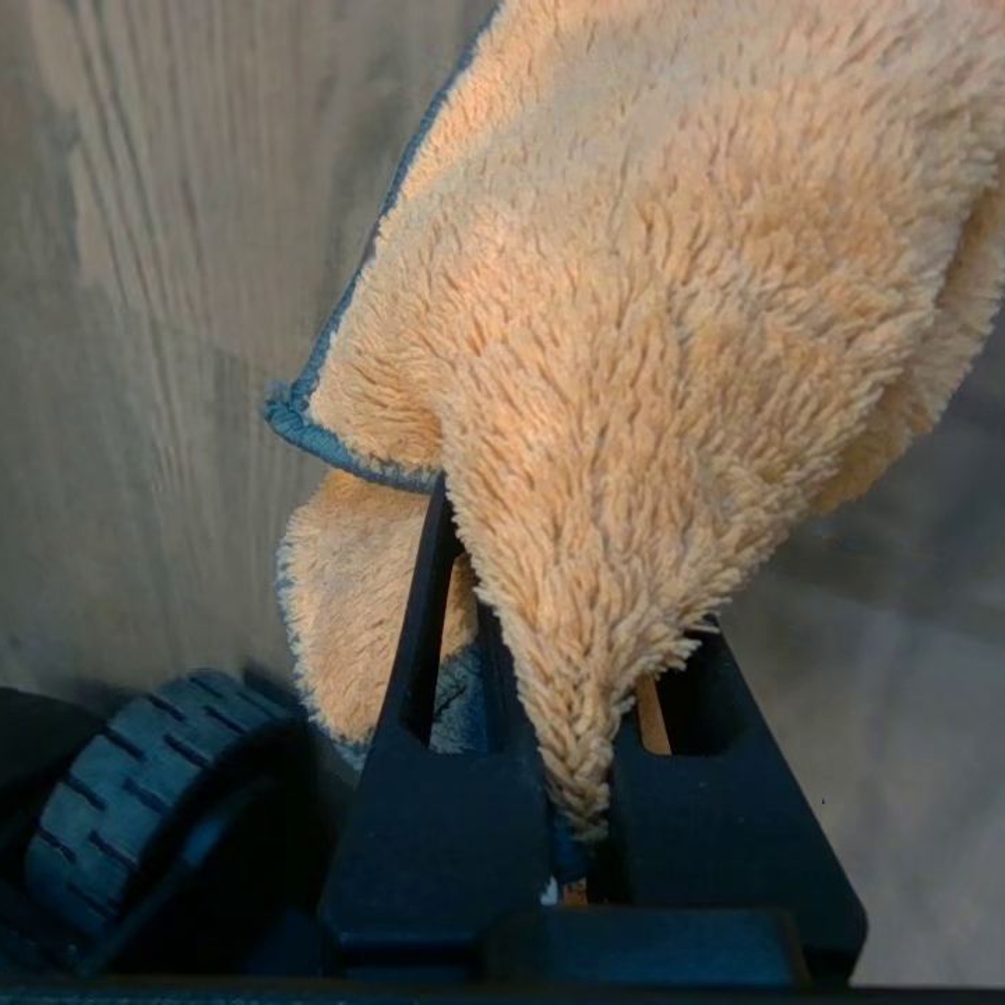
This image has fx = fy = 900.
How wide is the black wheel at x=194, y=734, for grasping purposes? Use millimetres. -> 57 mm
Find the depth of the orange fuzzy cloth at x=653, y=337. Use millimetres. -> Somewhere near 86 mm.
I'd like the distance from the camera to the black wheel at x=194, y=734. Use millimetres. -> 399 mm from the camera.
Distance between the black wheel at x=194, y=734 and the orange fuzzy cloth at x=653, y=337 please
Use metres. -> They're about 0.363 m apart.
